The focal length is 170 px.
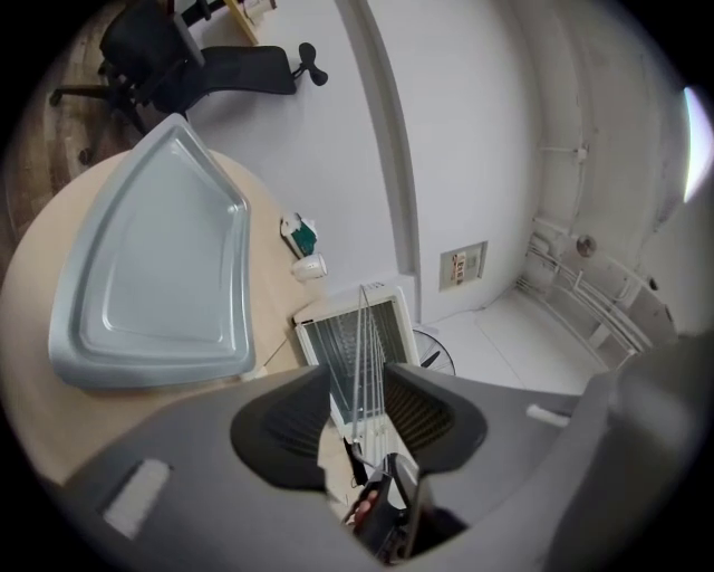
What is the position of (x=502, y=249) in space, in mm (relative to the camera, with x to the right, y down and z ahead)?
(1494, -380, 1445)

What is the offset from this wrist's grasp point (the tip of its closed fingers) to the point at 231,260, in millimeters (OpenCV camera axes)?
(-214, -93, 119)

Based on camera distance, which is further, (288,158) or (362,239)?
(362,239)

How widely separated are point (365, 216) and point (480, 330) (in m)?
1.735

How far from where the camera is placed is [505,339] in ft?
4.806

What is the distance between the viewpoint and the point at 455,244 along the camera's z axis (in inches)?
51.59

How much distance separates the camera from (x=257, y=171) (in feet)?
2.926

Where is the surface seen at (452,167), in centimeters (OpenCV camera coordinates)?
(64.4, -83.5, 95.2)

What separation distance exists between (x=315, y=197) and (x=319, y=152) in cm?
30.0

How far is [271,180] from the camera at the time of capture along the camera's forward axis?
0.946 metres

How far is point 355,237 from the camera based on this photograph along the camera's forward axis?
4.197ft

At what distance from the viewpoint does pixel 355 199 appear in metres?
1.122

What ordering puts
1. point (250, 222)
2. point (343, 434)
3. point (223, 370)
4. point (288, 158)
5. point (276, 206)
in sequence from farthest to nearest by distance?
point (288, 158) → point (276, 206) → point (343, 434) → point (250, 222) → point (223, 370)

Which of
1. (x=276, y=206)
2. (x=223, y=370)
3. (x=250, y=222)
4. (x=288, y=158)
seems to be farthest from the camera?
(x=288, y=158)

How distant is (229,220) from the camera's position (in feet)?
0.789

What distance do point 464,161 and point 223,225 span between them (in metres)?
1.444

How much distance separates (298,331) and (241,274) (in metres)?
0.172

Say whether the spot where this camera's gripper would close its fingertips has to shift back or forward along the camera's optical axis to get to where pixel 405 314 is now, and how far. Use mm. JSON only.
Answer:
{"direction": "forward", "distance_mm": 254}

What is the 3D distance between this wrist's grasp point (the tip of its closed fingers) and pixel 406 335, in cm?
28.0

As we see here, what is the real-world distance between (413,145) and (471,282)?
1423 mm

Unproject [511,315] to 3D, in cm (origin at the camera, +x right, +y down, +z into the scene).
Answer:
(184.5, 36.6, 163.8)

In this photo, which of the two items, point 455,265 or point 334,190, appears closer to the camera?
point 334,190

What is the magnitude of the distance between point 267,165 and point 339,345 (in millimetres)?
1181

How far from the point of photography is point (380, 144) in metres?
0.933

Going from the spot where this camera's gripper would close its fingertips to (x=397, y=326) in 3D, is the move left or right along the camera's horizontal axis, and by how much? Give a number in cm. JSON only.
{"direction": "right", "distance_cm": 7.8}

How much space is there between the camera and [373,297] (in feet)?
1.184

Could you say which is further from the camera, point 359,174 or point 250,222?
point 359,174
